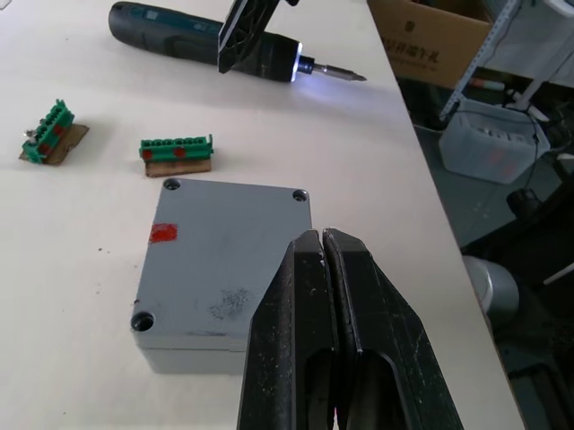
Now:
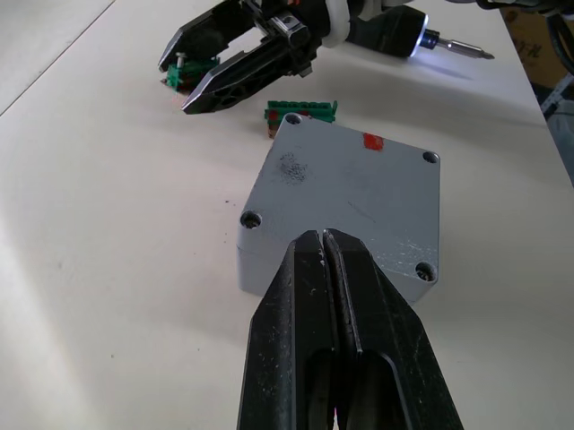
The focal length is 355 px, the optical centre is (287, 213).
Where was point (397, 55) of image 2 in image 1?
[279, 80]
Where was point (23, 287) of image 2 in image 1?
out of view
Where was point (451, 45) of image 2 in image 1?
[326, 69]
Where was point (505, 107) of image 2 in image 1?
[378, 125]
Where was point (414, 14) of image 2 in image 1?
[287, 43]
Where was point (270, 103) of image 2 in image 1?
[143, 142]
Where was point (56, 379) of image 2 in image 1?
out of view
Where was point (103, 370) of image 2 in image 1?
out of view
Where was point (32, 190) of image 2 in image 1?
out of view
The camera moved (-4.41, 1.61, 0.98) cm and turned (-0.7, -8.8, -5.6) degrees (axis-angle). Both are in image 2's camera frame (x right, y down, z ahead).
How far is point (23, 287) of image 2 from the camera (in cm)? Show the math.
Match in image 1: out of view, so can't triangulate
Depth by eye ≈ 16.7 cm
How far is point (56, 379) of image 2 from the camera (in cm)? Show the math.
Match in image 1: out of view, so can't triangulate
Depth by eye ≈ 14.6 cm
